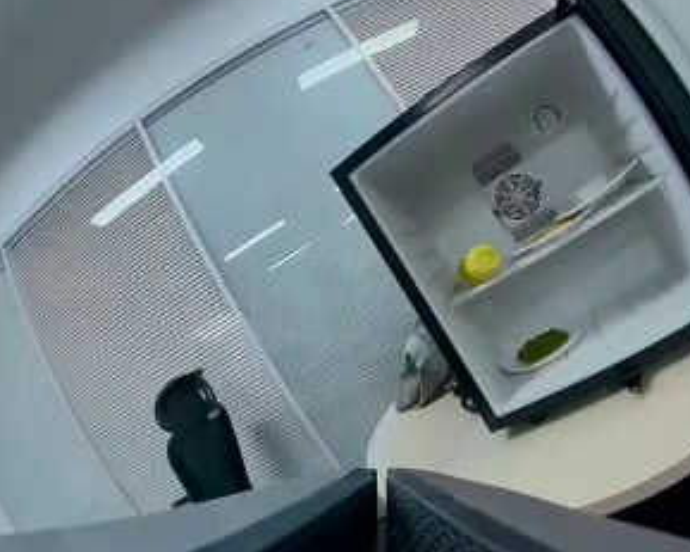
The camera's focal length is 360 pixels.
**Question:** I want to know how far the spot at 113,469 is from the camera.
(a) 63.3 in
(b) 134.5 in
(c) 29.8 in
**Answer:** a

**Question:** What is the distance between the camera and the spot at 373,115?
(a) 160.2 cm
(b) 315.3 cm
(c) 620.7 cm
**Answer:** a

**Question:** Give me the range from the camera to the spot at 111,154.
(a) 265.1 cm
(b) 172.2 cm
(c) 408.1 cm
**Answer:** b

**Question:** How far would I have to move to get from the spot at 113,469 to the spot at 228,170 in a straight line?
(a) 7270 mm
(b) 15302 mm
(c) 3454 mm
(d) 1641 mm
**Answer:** d

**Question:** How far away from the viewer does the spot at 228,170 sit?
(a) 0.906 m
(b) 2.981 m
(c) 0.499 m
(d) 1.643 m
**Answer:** d

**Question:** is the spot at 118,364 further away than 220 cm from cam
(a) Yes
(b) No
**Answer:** b

